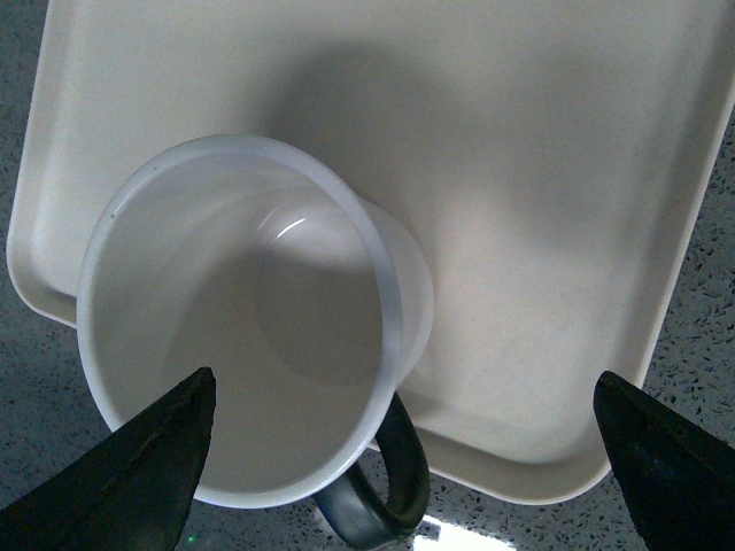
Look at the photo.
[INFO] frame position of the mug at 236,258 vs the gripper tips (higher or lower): higher
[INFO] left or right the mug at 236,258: left
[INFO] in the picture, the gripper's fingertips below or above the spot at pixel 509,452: above
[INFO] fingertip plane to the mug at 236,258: 9.1 cm
